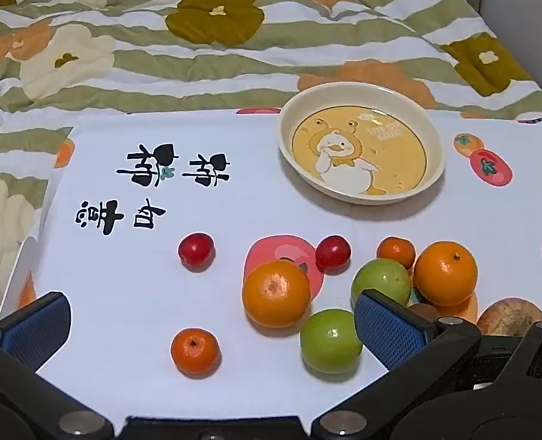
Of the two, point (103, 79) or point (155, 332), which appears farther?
point (103, 79)

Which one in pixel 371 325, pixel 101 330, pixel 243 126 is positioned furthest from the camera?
pixel 243 126

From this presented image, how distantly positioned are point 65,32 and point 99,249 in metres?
0.848

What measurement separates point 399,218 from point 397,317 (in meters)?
0.357

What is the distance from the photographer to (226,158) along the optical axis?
509mm

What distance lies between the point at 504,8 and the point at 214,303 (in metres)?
1.430

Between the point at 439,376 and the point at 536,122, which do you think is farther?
the point at 536,122

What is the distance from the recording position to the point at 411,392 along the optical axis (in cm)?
7.4

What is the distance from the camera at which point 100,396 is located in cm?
33.4

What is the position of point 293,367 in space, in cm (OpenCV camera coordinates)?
(2.1, 12.5, 36.0)

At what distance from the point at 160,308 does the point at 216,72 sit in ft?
2.192

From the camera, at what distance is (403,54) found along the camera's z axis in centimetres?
92.3

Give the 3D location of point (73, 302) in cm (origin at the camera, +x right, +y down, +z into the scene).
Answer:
(-18.5, 8.1, 38.7)

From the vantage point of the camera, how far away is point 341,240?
41.2 cm

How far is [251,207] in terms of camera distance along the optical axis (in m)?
0.465

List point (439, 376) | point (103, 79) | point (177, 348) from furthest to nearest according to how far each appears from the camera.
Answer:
1. point (103, 79)
2. point (177, 348)
3. point (439, 376)

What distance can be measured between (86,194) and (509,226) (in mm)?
483

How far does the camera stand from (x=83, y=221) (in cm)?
44.6

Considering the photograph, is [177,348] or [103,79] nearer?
[177,348]

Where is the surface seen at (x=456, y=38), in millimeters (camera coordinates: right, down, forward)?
(500, -462, 1021)

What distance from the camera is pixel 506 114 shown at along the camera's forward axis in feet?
2.673

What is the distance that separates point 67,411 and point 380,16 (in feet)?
3.662

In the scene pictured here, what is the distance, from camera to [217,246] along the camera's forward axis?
43.5 cm
